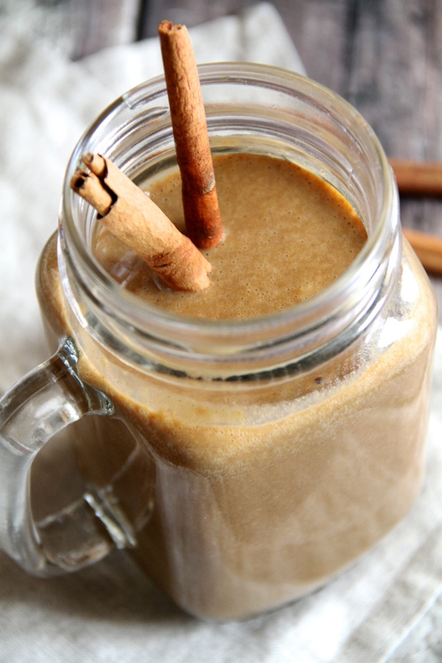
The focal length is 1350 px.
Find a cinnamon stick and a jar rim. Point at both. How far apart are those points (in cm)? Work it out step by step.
Cinnamon stick: at (190, 136), depth ≈ 29.4 cm
Jar rim: at (246, 327), depth ≈ 26.9 cm
Gap across the image ≈ 4.3 cm
Depth gap = 29.4 - 26.9 = 2.5 cm
Straight-line distance = sqrt(gap across the image^2 + depth gap^2) = sqrt(4.3^2 + 2.5^2) = 5.0 cm
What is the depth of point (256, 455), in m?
0.29
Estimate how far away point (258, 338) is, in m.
0.27
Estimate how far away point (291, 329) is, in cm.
27.4
